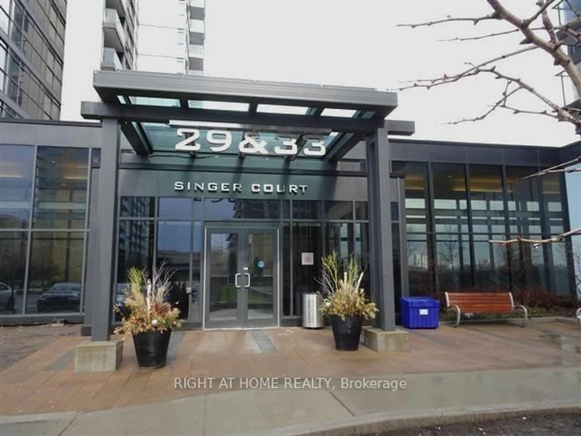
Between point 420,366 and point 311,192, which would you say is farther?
point 311,192

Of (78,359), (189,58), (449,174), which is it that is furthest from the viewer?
(189,58)

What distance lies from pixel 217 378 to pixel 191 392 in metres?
0.63

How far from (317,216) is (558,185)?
9.58 m

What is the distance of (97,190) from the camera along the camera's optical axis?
9898 mm

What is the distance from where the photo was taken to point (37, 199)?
451 inches

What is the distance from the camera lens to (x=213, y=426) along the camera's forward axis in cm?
409

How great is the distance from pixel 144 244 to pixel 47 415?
6.01m

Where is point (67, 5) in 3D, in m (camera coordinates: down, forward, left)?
(-17.22, 33.84, 18.10)

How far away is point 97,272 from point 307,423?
449 cm

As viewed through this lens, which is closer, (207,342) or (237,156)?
(207,342)

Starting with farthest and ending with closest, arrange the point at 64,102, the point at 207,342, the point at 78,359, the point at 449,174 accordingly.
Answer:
the point at 64,102, the point at 449,174, the point at 207,342, the point at 78,359

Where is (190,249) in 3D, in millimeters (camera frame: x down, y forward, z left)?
(773, 10266, 2460)

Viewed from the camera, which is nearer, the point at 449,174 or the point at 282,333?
the point at 282,333

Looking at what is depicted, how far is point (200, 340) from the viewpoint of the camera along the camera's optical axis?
28.4 feet

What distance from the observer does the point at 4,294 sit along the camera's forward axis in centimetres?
1097

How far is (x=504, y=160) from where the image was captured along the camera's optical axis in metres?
14.0

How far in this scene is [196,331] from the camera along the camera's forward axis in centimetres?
984

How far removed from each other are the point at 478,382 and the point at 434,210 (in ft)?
27.9

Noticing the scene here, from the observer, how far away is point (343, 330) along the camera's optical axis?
24.3 ft

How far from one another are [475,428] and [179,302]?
7.35 m

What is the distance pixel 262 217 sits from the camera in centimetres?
1067

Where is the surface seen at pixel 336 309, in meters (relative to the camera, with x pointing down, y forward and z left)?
(1.64, 7.46, -0.83)
